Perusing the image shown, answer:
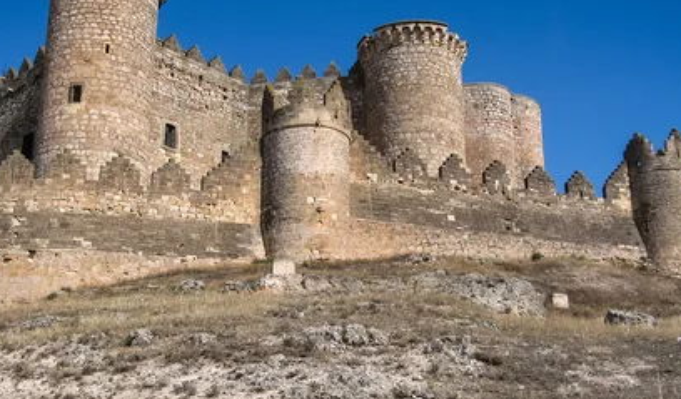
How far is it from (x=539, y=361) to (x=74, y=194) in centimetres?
1438

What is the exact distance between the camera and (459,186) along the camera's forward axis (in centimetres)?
2969

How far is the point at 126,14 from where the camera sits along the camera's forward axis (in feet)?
91.0

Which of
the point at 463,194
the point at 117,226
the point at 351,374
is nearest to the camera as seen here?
the point at 351,374

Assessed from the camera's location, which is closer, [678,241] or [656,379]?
[656,379]

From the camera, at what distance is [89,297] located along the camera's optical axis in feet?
71.6

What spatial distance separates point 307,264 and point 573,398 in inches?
488

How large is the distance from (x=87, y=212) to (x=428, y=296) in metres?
9.55

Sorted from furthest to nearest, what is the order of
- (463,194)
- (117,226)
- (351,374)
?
(463,194) → (117,226) → (351,374)

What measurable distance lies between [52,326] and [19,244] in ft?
21.2

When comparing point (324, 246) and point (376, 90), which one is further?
point (376, 90)

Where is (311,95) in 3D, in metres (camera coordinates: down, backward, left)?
(-2.95, -26.68, 0.83)

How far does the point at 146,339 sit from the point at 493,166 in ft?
57.4

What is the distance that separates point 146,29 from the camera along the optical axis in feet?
93.4

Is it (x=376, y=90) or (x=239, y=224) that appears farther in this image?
(x=376, y=90)

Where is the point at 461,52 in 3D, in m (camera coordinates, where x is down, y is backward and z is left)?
(-5.32, -34.06, -4.37)

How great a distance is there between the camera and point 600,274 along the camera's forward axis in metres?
27.3

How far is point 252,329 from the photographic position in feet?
54.3

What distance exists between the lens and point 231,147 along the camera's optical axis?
32861mm

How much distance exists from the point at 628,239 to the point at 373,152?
9.36 m

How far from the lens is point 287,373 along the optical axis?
13941 mm

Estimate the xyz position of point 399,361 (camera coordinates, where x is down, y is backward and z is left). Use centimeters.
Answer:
(254, -1481, -93)

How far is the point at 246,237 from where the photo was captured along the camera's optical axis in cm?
2598
